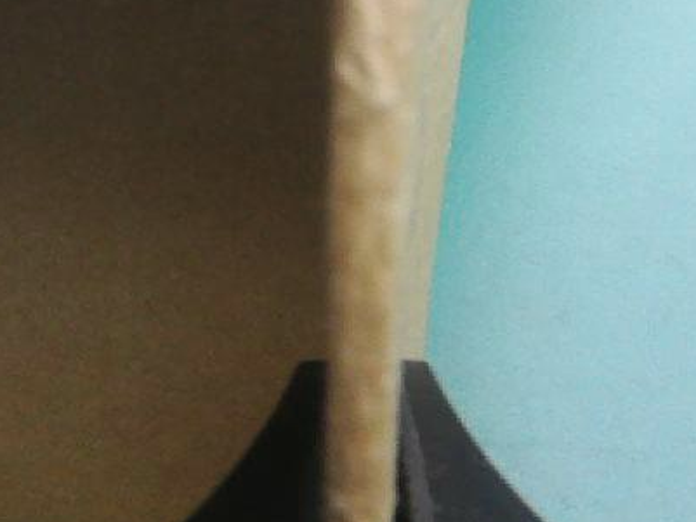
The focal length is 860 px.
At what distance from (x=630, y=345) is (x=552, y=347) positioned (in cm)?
2.1

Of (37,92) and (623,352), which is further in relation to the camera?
(623,352)

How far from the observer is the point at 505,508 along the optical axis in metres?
0.084

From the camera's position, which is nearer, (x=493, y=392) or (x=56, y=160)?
(x=56, y=160)

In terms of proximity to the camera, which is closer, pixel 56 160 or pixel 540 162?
pixel 56 160

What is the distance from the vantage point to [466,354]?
244 millimetres

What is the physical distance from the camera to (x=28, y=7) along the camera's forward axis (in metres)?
0.160

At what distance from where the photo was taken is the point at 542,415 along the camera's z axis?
0.234 metres

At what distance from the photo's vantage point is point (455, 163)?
28.0cm

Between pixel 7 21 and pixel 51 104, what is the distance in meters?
0.018

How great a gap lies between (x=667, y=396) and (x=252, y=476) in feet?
0.571

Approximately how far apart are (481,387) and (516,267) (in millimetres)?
40

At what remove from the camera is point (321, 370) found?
115 millimetres

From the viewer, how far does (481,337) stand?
0.247 m

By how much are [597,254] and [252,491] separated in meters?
0.193

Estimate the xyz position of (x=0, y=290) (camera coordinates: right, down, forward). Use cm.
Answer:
(-6.7, 0.6, 16.8)

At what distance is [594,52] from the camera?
0.987 feet

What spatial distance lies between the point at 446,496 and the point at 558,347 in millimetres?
165

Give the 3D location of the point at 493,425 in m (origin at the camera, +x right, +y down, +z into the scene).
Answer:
(0.039, 0.044, 0.233)

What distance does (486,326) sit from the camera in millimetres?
248

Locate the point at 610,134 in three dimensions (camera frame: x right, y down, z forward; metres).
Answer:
(0.087, -0.042, 0.281)
